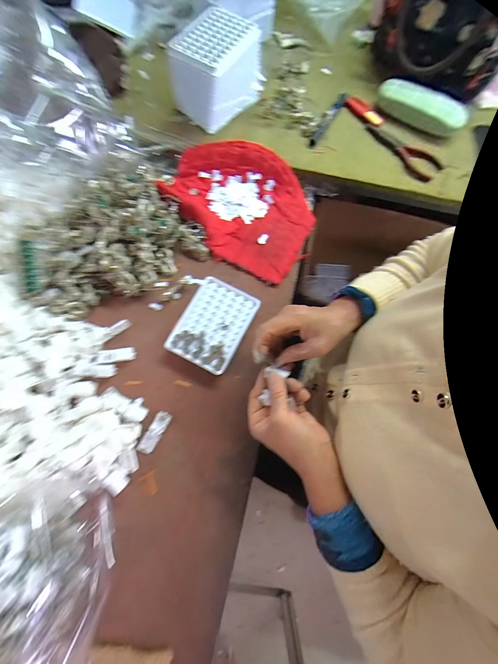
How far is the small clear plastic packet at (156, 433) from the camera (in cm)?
38.3
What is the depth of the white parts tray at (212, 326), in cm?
42.1
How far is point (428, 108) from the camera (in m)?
0.474
